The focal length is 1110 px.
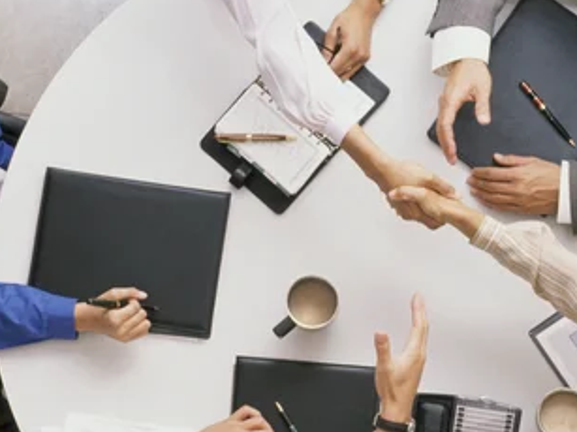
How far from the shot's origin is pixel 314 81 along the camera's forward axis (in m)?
2.00

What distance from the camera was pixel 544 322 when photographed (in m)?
1.99

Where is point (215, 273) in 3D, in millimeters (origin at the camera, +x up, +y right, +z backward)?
(-106, -133, -2036)

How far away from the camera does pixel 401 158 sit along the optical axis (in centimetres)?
205

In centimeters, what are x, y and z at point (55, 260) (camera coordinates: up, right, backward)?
(-8, -43, -207)

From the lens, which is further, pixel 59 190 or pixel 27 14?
pixel 27 14

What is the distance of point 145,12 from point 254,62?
0.23 meters

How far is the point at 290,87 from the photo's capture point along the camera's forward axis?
79.5 inches

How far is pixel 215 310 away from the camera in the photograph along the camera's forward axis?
2.03m

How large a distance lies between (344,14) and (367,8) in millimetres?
44

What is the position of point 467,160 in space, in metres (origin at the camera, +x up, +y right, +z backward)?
(0.10, 0.33, -2.05)

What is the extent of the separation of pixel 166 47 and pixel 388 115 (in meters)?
0.44

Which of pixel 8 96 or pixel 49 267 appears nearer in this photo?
pixel 49 267

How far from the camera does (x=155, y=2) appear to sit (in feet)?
7.01

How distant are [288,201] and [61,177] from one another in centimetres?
42

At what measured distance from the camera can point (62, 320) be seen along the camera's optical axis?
200cm

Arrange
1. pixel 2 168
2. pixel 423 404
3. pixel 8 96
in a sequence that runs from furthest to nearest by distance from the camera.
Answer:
pixel 8 96 > pixel 2 168 > pixel 423 404

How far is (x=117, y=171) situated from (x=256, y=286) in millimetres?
339

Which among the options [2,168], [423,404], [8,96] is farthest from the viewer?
[8,96]

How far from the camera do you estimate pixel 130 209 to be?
6.78 feet

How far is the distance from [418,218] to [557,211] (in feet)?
0.85

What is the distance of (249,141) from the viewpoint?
206 cm
